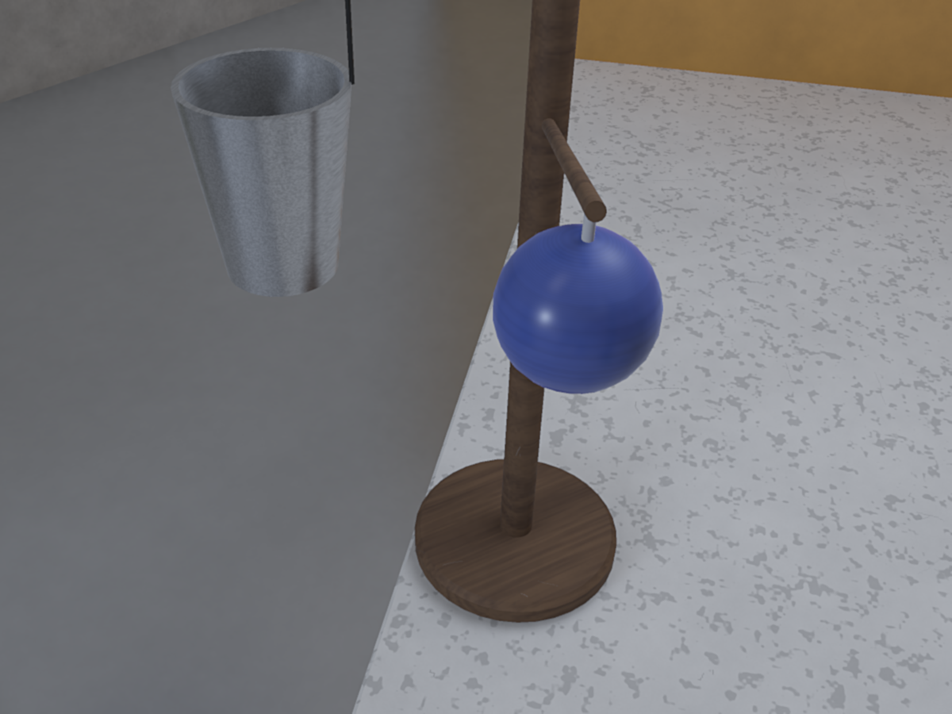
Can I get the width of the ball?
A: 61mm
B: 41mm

B

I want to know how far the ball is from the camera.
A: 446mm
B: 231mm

B

